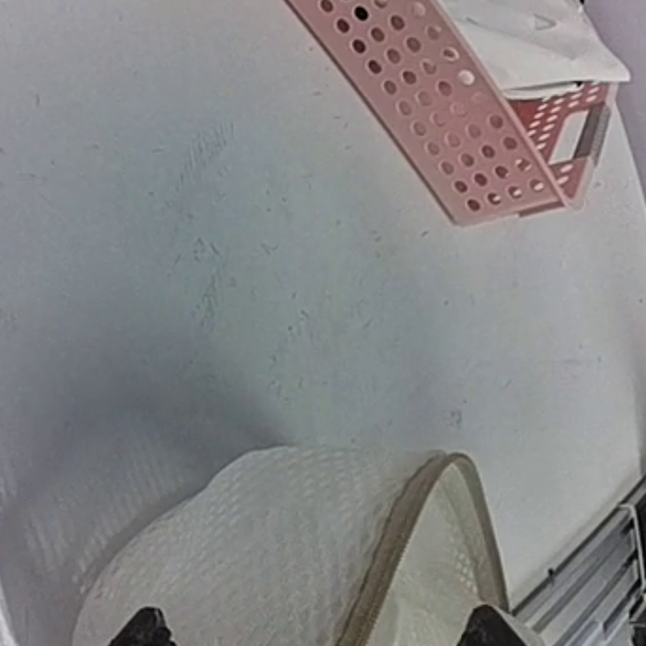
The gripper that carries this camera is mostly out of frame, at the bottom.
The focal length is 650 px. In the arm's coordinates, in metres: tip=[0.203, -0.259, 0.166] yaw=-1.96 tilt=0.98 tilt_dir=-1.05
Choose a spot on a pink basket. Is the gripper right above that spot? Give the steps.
Pink basket: pixel (494, 159)
Going straight down, the gripper lands at: (27, 542)
Gap right in the picture ≈ 0.214 m
Gap up in the picture ≈ 0.202 m
Picture right, in the arm's axes = (cos(yaw), sin(yaw)) = (cos(-1.96), sin(-1.96)) = (-0.379, -0.925)
Picture up, in the arm's axes = (-sin(yaw), cos(yaw)) = (0.925, -0.379)
Move = gap right × picture right + gap up × picture up = 0.214 × (-0.379, -0.925) + 0.202 × (0.925, -0.379) = (0.106, -0.275) m
New position = tip + move = (0.203, -0.259) + (0.106, -0.275) = (0.309, -0.534) m
Distance to move = √(0.106² + (-0.275)²) = 0.295 m
Lined up (within 0.02 m)? 0.295 ≥ 0.02, so no
